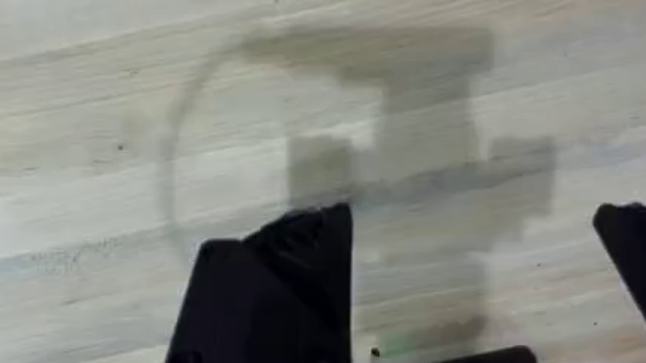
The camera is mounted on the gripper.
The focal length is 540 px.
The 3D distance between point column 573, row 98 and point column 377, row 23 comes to 0.151 m.
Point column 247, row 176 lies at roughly 0.400 m from the camera.
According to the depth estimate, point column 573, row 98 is 0.379 m from the camera.
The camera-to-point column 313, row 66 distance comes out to 0.384 m.
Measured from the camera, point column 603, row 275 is 0.402 m away.
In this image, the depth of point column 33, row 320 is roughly 0.426 m.
